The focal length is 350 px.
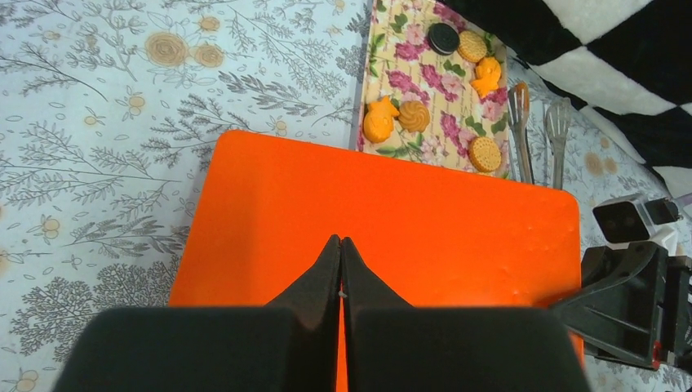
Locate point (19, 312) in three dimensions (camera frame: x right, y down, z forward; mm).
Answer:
(-253, 87, 268)

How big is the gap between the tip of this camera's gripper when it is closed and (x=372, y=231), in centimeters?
11.7

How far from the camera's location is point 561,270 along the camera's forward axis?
28.9 centimetres

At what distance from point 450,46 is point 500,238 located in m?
0.31

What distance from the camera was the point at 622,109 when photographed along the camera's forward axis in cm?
47.9

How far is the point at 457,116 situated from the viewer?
1.530 ft

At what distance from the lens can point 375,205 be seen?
26.9cm

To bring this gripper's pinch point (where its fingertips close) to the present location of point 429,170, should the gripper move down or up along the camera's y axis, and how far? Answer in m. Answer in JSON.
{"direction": "up", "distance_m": 0.043}

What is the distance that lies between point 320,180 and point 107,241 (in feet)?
0.64

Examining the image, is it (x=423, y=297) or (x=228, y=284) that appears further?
(x=423, y=297)

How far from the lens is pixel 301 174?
0.866 ft

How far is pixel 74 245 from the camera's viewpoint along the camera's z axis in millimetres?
289

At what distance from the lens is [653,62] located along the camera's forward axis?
398mm

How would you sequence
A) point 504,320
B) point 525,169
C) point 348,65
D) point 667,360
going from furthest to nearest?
point 525,169 → point 348,65 → point 667,360 → point 504,320

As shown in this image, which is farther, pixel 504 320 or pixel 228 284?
pixel 228 284

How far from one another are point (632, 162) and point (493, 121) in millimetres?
293

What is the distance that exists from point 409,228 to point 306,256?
0.269 ft

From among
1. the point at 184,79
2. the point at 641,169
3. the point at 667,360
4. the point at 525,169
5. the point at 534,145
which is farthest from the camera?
the point at 641,169

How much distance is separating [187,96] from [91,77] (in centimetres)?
8.3

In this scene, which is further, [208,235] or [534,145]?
[534,145]

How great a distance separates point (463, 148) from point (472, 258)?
0.717 feet

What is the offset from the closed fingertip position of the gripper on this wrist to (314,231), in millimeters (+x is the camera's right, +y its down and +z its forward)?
(-22, 4, 106)

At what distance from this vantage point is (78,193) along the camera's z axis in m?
0.30

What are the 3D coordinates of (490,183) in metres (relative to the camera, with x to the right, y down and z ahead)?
(0.121, -0.014, 0.296)

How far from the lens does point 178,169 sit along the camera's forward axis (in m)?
0.33

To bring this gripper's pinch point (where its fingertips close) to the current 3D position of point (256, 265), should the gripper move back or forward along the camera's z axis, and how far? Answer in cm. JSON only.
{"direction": "forward", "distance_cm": 9.2}

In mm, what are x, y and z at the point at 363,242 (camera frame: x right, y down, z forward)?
(12, 32, 262)
